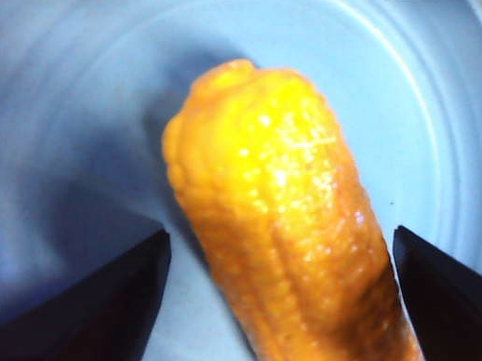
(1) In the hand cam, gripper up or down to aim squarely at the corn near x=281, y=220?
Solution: up
